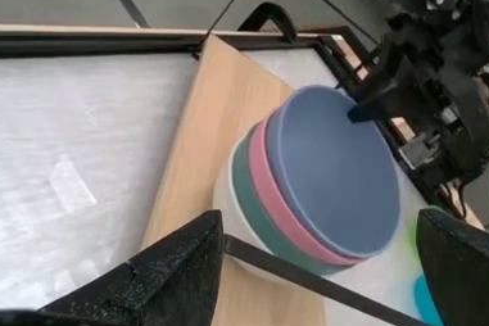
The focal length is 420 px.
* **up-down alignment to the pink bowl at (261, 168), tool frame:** down: 60 millimetres
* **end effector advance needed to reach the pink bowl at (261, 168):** 194 millimetres
